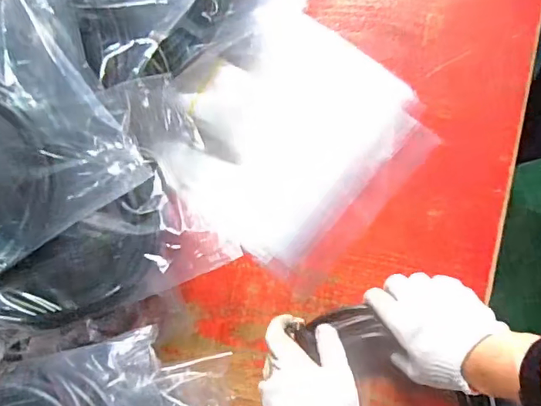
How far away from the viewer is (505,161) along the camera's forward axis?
622 millimetres

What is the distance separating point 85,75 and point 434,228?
17.63 inches

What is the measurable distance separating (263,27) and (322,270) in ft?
1.057

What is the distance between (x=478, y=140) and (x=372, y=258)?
192 mm

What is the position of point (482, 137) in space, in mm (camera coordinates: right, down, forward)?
(257, -78, 625)

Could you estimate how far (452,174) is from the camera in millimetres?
630

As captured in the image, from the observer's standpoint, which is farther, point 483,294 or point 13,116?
point 483,294

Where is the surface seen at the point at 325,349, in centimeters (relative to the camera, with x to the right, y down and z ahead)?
(6.0, 16.2, 54.1)

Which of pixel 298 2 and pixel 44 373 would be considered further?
pixel 298 2

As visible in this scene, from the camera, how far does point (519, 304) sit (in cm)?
146.2

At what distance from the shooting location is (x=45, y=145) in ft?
1.682

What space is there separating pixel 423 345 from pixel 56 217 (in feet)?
1.346

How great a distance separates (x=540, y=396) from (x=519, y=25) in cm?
44.0

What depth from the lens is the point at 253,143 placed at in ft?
2.165

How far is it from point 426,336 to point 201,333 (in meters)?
0.279

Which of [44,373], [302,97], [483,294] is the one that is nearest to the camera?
[44,373]

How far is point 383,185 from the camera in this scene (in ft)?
2.106

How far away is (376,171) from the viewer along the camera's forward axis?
0.643 m

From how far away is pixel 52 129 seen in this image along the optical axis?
518mm

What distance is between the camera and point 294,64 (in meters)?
0.667

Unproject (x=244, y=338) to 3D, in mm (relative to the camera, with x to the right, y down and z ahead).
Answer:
(-35, 177, 635)

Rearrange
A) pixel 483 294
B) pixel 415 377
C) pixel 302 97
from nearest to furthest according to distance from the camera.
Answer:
pixel 415 377 < pixel 483 294 < pixel 302 97

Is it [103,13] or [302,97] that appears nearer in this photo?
[103,13]
